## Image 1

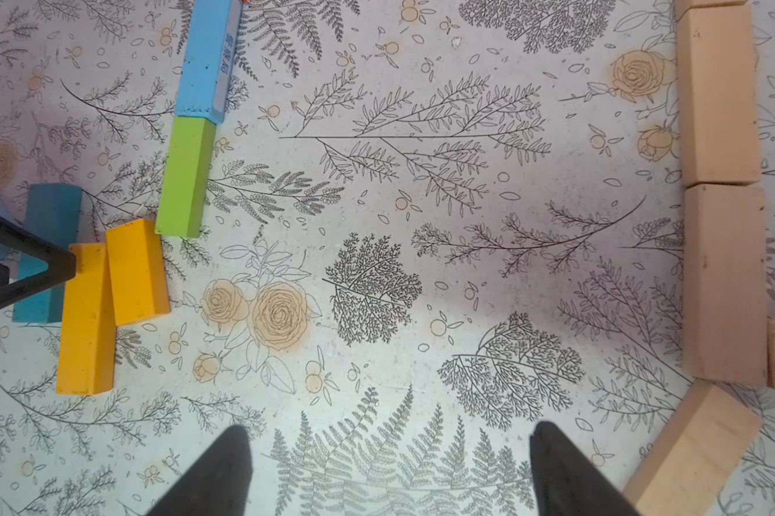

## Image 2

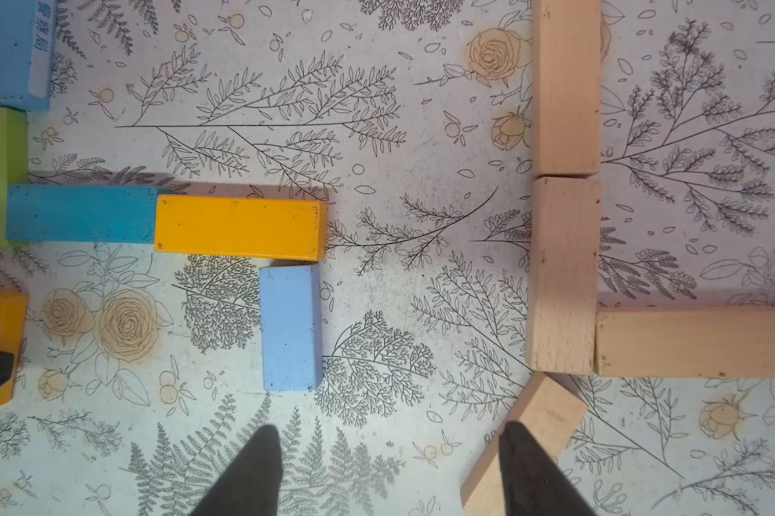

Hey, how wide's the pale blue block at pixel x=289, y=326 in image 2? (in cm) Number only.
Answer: 3.2
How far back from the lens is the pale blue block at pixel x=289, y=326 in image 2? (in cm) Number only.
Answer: 20.5
